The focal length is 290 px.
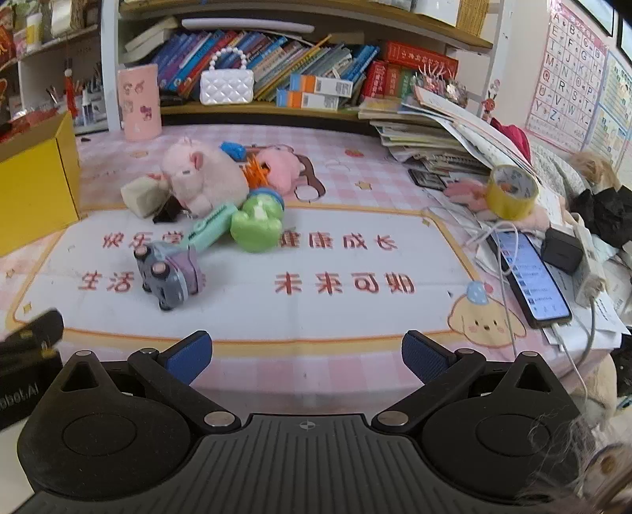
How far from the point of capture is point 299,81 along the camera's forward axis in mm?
577

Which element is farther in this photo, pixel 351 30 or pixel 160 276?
pixel 351 30

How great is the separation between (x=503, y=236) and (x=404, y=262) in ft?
0.56

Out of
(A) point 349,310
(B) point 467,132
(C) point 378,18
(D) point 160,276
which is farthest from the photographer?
(C) point 378,18

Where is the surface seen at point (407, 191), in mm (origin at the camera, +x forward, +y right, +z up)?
(435, 158, 113)

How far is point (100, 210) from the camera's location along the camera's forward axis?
1.036 ft

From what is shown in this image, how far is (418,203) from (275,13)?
0.59 m

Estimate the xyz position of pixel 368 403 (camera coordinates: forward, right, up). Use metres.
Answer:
(0.186, 0.043, -0.097)

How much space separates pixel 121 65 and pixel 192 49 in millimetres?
182

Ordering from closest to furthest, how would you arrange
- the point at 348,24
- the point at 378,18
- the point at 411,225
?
the point at 411,225 → the point at 378,18 → the point at 348,24

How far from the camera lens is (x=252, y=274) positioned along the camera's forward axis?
0.27 metres

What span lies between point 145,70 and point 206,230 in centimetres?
43.2

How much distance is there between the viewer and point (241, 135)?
21.48 inches

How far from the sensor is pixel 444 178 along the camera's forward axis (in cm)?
49.3

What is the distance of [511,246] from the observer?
32.3cm

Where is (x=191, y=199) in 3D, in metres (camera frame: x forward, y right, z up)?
(0.275, -0.115, 0.064)

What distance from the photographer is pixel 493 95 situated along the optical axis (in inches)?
21.61

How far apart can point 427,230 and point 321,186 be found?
160mm

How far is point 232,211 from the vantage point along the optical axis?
10.64 inches

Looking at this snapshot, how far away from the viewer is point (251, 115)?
0.62 metres

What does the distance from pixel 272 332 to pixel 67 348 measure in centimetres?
17.8

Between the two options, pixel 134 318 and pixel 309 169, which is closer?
pixel 134 318

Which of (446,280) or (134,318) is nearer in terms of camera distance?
(134,318)
